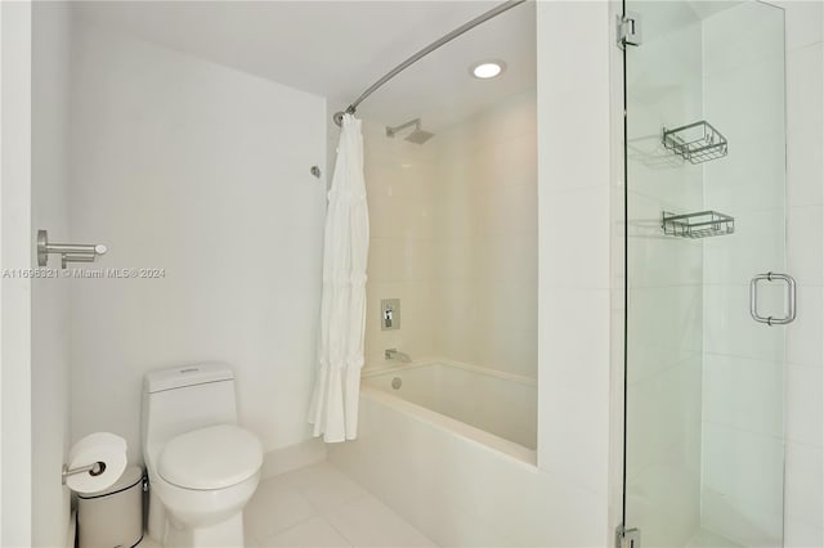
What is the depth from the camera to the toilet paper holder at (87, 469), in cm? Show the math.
Edges: (61, 475), (106, 466)
Actual span parallel to the image plane ~ 12.3 cm
Apparent span = sqrt((106 - 61)**2 + (475 - 466)**2) = 46 px
Focal length ~ 380 px
Distance from the camera = focal length * actual span / apparent span = 380 * 12.3 / 46 = 101.6 cm
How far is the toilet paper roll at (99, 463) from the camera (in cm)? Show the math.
Edges: (65, 465), (127, 465)
Actual span parallel to the image plane ~ 17.0 cm
Apparent span = 127 - 65 = 62 px
Distance from the camera = focal length * actual span / apparent span = 380 * 17.0 / 62 = 104.2 cm
